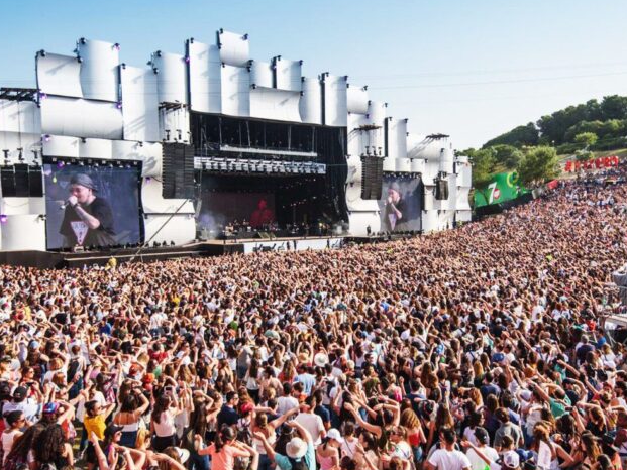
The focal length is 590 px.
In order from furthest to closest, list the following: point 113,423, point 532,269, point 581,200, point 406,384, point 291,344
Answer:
point 581,200
point 532,269
point 291,344
point 406,384
point 113,423

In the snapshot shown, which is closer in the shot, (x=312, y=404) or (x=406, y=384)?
(x=312, y=404)

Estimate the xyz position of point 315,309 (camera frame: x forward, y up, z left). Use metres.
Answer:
(12.63, -1.58, -0.05)

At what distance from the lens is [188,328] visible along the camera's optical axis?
37.6 ft

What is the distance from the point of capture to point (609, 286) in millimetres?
14087

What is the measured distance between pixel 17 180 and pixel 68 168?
7.85 ft

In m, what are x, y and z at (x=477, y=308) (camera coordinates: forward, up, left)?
(12.32, -1.53, -3.43)

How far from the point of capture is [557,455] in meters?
4.64

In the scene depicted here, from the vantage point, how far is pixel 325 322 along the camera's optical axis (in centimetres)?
1156

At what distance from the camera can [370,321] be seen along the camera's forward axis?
11.7m

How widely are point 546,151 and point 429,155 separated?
18551 millimetres

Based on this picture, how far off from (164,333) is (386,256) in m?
14.9

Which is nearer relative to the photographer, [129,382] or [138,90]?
[129,382]

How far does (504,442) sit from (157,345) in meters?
6.08

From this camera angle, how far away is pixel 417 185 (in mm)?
43806

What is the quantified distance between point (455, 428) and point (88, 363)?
17.5 ft

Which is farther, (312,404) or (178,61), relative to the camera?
(178,61)

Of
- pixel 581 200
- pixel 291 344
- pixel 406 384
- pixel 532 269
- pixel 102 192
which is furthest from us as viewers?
pixel 581 200

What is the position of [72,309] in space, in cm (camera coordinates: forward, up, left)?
(1366, -169, 547)

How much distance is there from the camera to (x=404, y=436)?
507 cm

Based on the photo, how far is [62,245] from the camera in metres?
29.7

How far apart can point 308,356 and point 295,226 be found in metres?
33.0

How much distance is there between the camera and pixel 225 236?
36.1m
